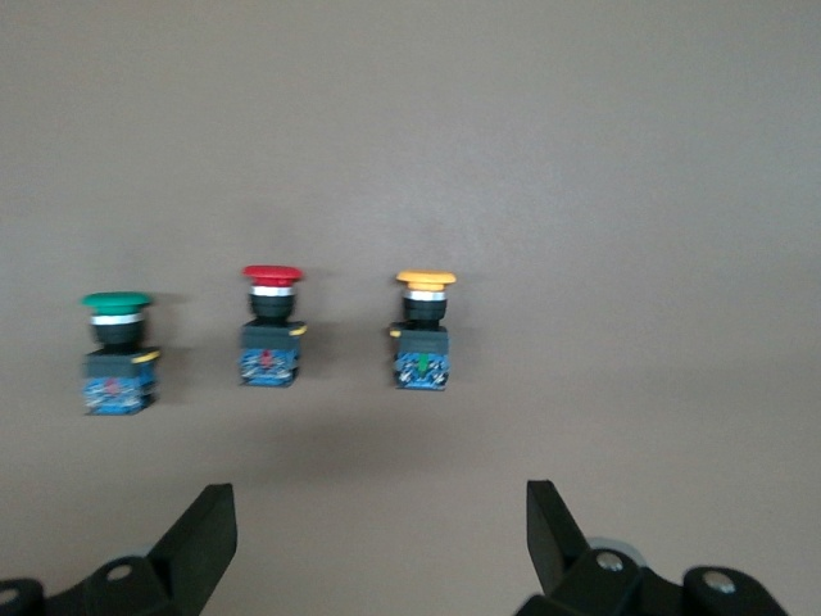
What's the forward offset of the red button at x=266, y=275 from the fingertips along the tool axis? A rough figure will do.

0.16 metres

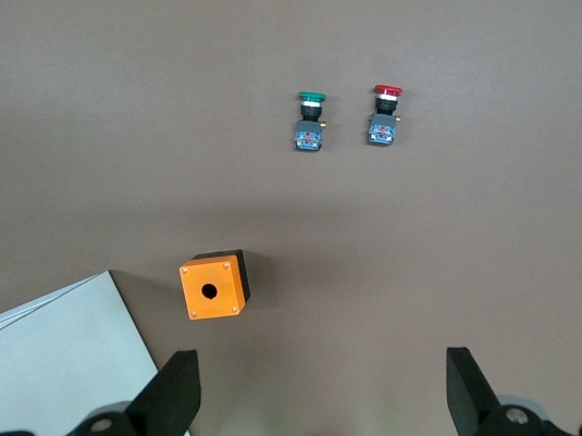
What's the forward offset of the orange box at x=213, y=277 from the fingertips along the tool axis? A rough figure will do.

0.40 metres

